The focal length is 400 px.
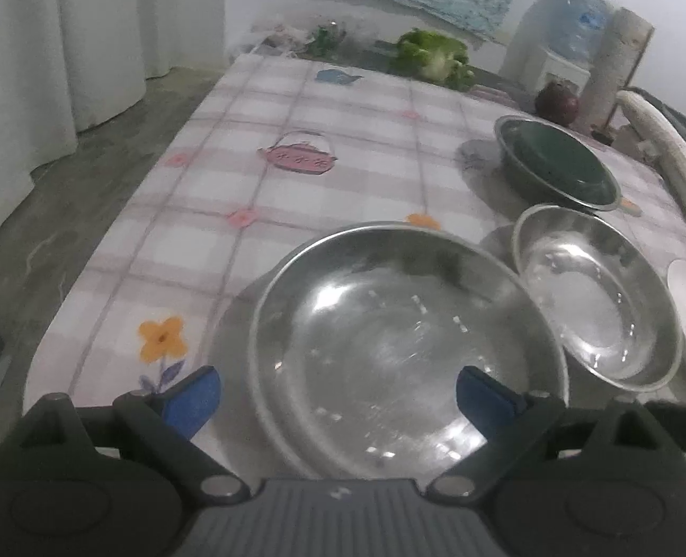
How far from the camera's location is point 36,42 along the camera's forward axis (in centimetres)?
69.9

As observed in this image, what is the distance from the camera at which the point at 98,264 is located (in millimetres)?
249

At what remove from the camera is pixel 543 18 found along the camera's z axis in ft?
5.03

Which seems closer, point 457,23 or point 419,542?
point 419,542

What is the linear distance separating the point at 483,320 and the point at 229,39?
1731 millimetres

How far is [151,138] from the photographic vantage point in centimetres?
113.5

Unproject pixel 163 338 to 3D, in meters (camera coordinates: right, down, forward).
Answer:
(-0.110, 0.037, 0.224)

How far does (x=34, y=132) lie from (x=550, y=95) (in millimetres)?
1383

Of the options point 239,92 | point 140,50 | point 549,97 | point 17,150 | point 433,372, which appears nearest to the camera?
point 433,372

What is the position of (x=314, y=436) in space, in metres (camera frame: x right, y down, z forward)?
(-0.015, 0.086, 0.205)

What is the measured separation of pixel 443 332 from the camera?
0.26 metres

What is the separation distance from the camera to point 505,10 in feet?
5.20

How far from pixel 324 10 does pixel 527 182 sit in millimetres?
1944

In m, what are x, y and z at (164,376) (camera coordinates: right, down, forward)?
(-0.103, 0.057, 0.209)

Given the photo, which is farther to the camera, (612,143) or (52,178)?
(52,178)

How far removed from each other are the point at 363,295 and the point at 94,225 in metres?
0.90

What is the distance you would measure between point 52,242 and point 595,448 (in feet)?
3.62

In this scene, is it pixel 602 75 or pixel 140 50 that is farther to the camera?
pixel 602 75

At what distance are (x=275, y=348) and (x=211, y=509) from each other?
17.2 cm

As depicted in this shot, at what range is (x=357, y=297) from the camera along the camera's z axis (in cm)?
27.0

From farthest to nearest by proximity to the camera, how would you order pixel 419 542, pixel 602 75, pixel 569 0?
1. pixel 602 75
2. pixel 569 0
3. pixel 419 542

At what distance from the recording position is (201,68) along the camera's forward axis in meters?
1.51

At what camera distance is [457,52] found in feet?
2.15
